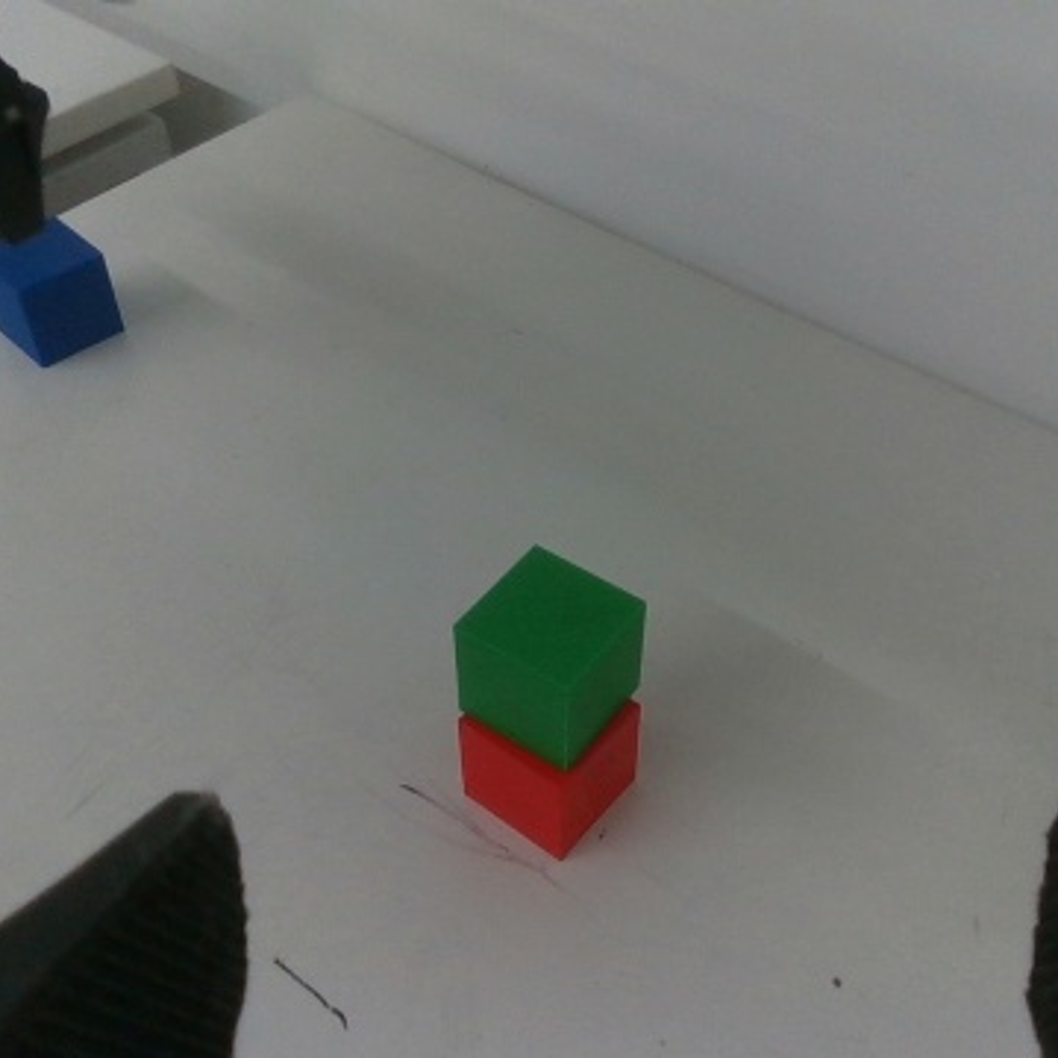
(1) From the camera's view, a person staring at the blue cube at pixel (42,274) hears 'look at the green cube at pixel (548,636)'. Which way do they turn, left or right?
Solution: right
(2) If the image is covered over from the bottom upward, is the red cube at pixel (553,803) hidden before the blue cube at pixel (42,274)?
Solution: yes
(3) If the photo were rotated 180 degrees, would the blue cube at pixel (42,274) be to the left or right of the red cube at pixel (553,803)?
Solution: right
